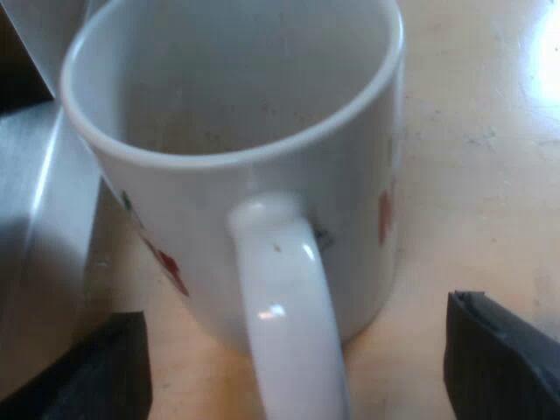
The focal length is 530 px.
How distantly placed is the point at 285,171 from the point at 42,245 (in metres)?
0.090

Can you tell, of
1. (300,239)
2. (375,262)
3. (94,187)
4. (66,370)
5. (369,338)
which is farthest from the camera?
(94,187)

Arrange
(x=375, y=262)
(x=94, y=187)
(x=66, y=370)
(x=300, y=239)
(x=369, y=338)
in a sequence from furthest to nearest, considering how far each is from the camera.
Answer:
(x=94, y=187) > (x=369, y=338) > (x=375, y=262) > (x=300, y=239) > (x=66, y=370)

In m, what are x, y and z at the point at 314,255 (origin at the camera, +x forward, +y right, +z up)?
(0.104, 0.005, -0.007)

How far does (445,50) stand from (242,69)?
0.138 m

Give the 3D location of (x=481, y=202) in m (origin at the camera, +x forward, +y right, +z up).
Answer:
(0.207, 0.075, 0.007)

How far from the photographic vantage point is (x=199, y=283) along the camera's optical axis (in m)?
0.145

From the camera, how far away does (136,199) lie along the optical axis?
124mm

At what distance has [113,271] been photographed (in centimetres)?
20.7

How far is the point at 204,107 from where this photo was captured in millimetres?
174

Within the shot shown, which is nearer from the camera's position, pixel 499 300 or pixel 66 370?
pixel 66 370

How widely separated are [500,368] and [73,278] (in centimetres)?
13.4

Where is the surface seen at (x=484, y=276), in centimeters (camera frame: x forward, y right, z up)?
(18.7, 6.8, -2.0)

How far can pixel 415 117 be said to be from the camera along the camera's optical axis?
241 mm

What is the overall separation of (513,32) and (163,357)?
22.7cm

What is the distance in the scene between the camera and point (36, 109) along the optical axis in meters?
0.188

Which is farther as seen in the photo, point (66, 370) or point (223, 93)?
point (223, 93)

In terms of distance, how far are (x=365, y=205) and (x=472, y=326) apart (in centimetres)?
4.4

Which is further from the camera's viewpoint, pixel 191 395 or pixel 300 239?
pixel 191 395

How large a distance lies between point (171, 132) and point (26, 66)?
0.061 meters

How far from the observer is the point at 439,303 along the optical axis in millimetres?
183

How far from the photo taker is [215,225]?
0.392ft

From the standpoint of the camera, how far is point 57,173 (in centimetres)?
17.6
